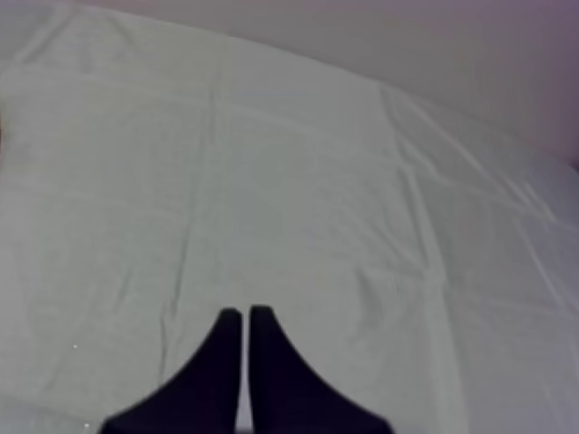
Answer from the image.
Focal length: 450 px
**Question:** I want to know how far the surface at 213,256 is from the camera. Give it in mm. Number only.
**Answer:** 330

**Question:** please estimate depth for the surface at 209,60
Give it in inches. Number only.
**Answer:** 21

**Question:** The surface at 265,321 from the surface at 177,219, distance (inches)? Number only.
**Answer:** 10

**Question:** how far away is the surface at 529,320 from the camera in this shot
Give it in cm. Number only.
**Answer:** 38

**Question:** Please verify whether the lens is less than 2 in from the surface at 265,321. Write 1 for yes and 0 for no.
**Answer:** 0

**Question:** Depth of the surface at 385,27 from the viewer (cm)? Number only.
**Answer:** 57

